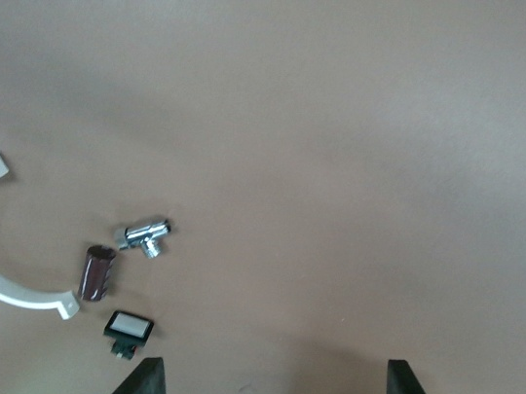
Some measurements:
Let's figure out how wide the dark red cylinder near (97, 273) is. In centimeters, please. 2.8 cm
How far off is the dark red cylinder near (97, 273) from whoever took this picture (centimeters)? 42.1 cm
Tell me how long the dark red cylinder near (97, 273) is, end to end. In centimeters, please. 6.7 cm
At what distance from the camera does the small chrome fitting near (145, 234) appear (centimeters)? 40.9 cm
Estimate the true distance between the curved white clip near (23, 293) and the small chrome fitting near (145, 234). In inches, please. 7.0 in
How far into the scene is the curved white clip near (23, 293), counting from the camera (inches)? 17.5 in
